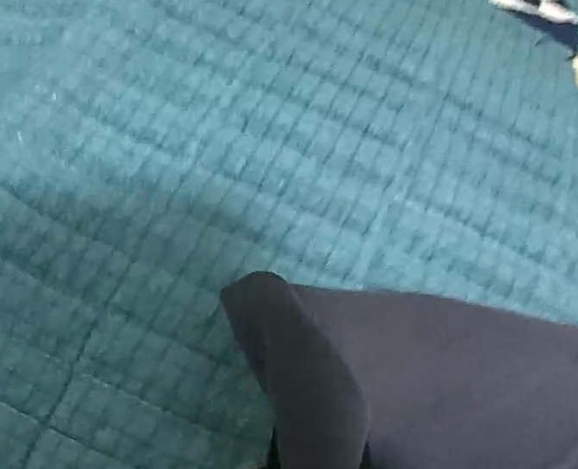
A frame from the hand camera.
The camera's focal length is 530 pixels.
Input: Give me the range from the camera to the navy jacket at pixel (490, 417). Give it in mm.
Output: Roughly 137 mm
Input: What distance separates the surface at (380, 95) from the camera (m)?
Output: Roughly 0.187 m
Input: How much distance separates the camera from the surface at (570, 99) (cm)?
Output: Roughly 21.2 cm
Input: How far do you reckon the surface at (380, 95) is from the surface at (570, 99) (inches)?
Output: Roughly 3.8 in
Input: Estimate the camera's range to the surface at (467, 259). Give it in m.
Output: Roughly 0.162 m
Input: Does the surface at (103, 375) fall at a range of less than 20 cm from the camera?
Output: Yes
